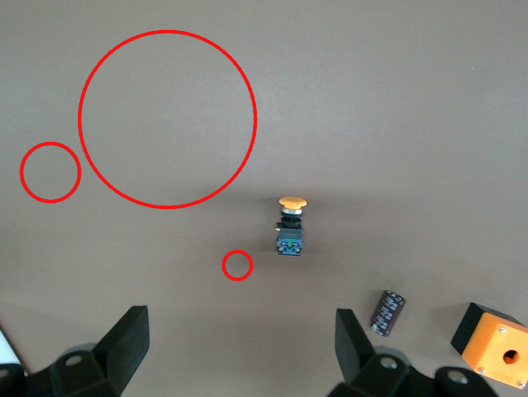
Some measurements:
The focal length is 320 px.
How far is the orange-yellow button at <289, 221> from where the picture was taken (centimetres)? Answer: 45.2 centimetres.
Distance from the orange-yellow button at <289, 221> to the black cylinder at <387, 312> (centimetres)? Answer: 19.8 centimetres.
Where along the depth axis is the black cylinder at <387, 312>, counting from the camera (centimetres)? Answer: 46.7 centimetres.
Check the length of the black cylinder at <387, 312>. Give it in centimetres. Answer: 6.6 centimetres.
